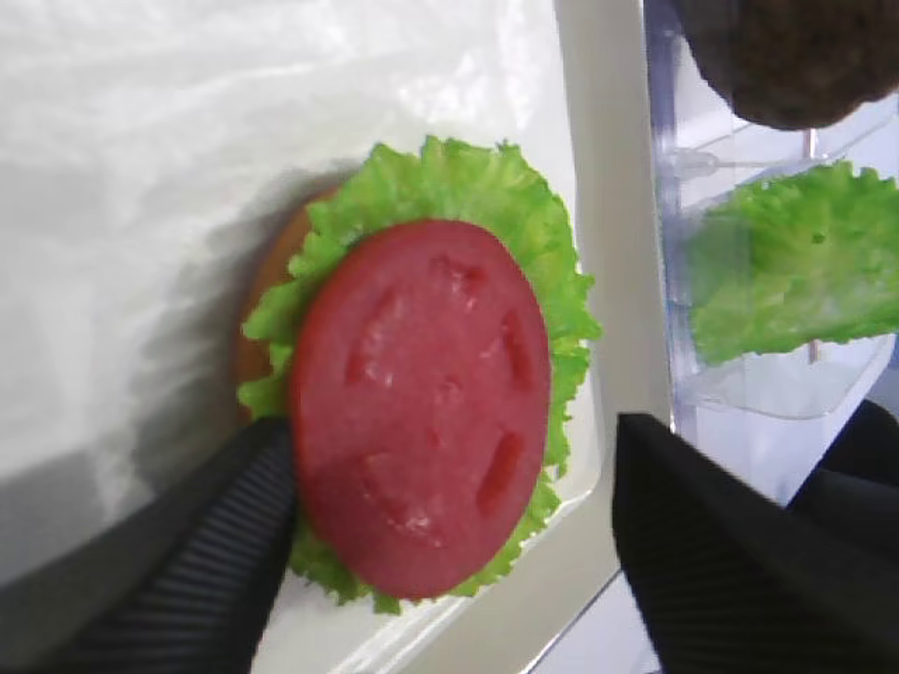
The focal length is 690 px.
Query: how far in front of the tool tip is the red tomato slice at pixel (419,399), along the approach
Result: Close to 3.0 centimetres.
